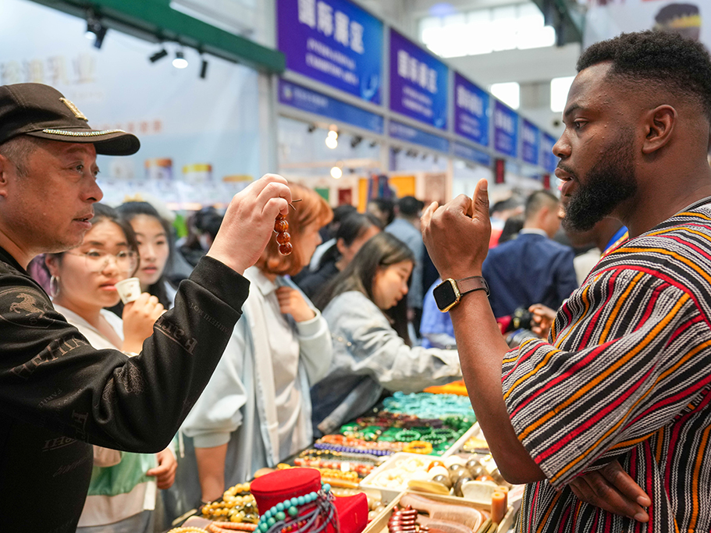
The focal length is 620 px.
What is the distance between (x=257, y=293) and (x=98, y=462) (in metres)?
0.93

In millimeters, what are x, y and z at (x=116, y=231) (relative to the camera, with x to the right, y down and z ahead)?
(-900, -132, 2336)

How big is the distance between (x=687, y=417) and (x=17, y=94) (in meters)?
1.36

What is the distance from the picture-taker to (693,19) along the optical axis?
4.86 metres

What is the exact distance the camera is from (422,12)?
702 inches

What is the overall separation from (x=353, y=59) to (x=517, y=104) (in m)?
14.1

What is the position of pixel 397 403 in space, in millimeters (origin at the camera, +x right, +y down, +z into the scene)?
(228, 739, 3335)

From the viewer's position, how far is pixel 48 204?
4.16ft

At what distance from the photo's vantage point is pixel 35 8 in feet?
21.0

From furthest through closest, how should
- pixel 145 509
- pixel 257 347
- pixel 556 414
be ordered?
1. pixel 257 347
2. pixel 145 509
3. pixel 556 414

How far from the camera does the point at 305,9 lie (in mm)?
6101

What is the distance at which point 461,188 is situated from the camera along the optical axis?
14.7m

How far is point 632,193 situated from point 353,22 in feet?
20.9

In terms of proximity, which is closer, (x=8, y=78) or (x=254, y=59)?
(x=254, y=59)

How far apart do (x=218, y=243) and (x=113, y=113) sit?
6057 mm

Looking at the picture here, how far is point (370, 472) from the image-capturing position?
223cm

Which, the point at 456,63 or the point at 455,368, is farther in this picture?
the point at 456,63

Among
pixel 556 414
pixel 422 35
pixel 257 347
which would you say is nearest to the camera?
pixel 556 414

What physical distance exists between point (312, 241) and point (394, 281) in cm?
60

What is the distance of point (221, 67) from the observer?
6084mm

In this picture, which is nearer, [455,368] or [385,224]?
[455,368]

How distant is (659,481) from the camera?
994mm

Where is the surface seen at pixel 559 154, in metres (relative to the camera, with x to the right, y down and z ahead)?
(0.39, -0.21, 1.16)
